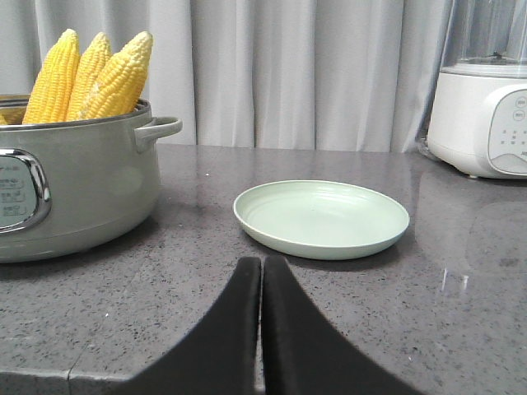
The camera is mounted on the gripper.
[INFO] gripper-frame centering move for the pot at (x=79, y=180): left by 16 centimeters, down by 6 centimeters
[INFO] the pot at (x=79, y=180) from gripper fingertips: 29 centimeters
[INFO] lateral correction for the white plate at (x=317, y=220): right
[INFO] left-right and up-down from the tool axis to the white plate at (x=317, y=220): right by 7 centimeters, down by 14 centimeters
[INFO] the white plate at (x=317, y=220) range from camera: 48 centimeters
